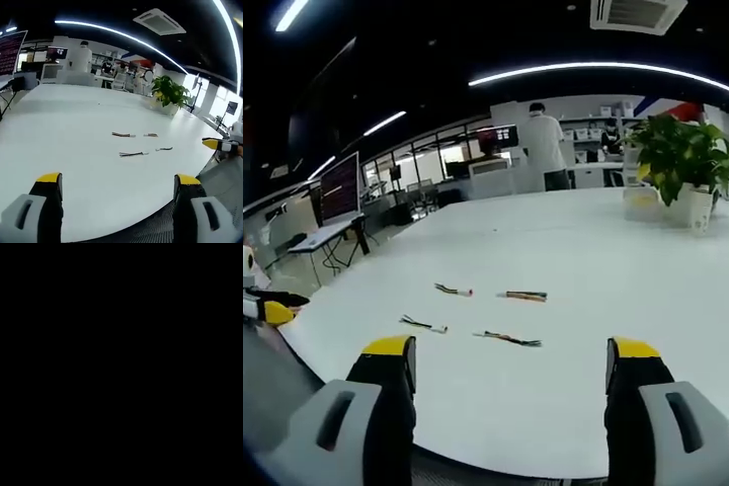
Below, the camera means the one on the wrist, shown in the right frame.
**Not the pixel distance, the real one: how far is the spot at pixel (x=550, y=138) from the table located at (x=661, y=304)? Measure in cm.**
260.7

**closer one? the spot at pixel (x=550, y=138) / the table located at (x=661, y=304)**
table located at (x=661, y=304)

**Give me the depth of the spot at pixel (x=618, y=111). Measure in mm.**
4254

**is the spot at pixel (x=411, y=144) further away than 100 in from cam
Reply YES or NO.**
YES.

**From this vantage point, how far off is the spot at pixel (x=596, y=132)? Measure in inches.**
184.9

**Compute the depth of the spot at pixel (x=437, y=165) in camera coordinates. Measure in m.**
5.477

